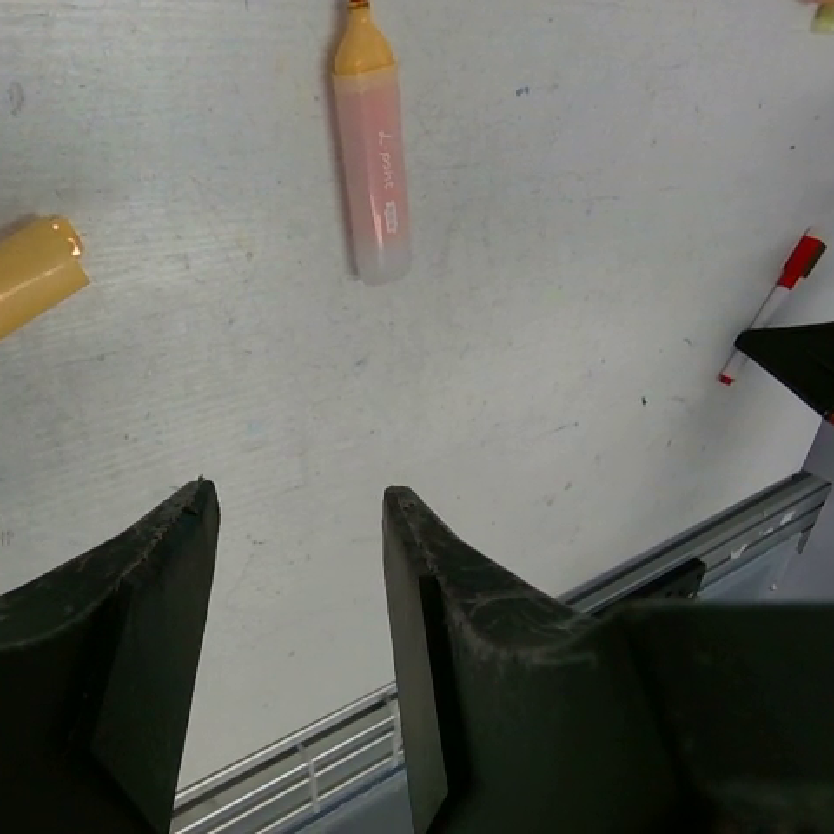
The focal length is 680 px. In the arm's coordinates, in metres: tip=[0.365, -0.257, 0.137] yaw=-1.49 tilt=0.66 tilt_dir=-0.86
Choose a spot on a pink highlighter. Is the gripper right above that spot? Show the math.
Pink highlighter: pixel (367, 96)
Spot straight below the gripper: (125, 327)
Gap right in the image ≈ 0.089 m
Gap up in the image ≈ 0.071 m
Image right, in the arm's axes = (cos(yaw), sin(yaw)) = (cos(-1.49), sin(-1.49)) = (0.081, -0.997)
Image up, in the arm's axes = (-sin(yaw), cos(yaw)) = (0.997, 0.081)
Move = gap right * image right + gap up * image up = 0.089 * (0.081, -0.997) + 0.071 * (0.997, 0.081) = (0.078, -0.083) m
Goal = tip + move = (0.365, -0.257) + (0.078, -0.083) = (0.443, -0.340) m
Distance to move = sqrt(0.078^2 + (-0.083)^2) = 0.114 m
Lined up (within 0.02 m)? 0.114 >= 0.02, so no
